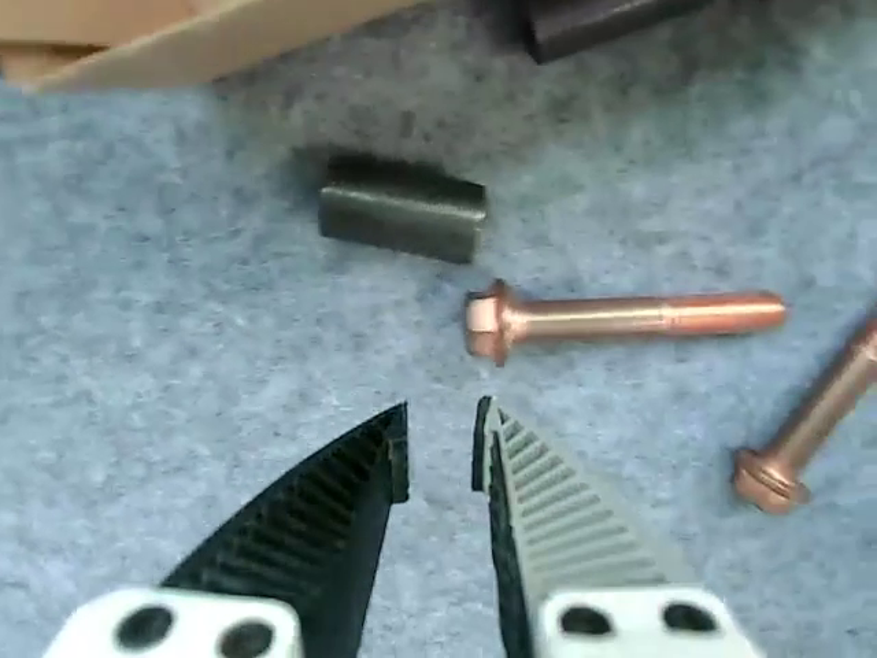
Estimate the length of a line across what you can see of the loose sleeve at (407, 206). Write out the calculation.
True size ≈ 3.5 cm
Opposite edges: (319, 189), (484, 222)
Size in pixels = sqrt((484 - 319)^2 + (222 - 189)^2) = 168 px
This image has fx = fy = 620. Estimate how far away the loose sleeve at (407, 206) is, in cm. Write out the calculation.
Depth = focal length * true size / size in pixels = 620 * 3.5 / 168 = 12.9 cm
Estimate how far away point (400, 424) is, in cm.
12.4
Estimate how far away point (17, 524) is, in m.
0.18
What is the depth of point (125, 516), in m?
0.18
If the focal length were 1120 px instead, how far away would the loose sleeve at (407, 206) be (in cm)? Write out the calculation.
Depth = focal length * true size / size in pixels = 1120 * 3.5 / 168 = 23.3 cm
